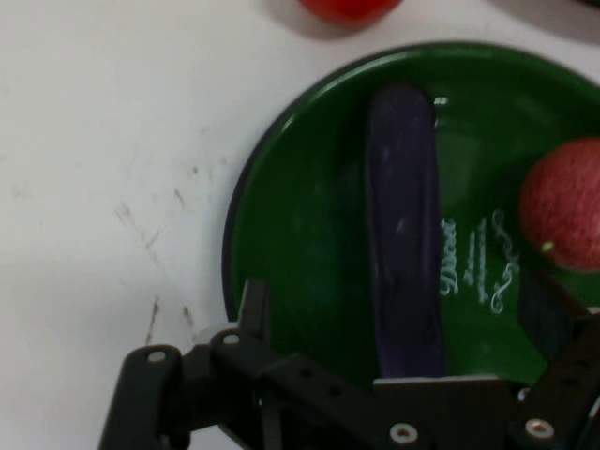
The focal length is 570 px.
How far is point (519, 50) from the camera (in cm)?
28.5
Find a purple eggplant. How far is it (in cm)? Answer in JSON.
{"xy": [406, 234], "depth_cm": 25.9}
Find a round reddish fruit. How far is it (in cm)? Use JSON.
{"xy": [562, 202], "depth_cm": 25.5}
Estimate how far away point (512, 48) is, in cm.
28.6
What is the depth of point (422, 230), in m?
0.260
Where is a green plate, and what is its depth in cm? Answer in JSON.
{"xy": [309, 217], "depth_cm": 28.8}
